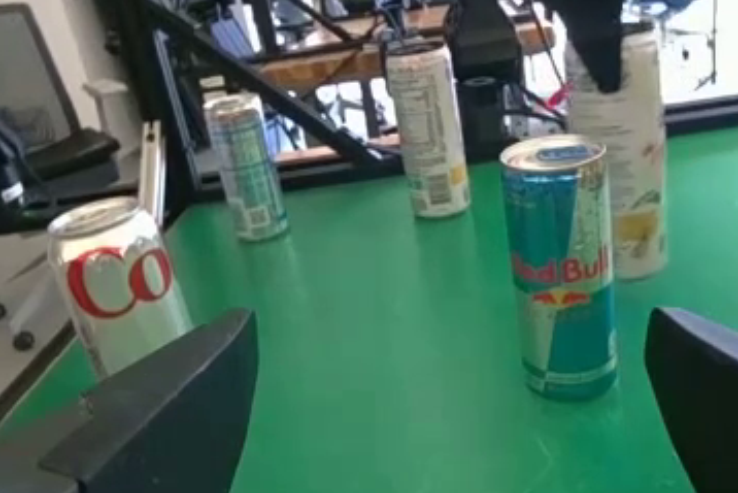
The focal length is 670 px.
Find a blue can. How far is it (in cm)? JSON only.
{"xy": [557, 267], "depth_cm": 33.1}
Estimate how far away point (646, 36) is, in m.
0.380
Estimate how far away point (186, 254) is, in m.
0.664
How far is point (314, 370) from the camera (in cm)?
44.3
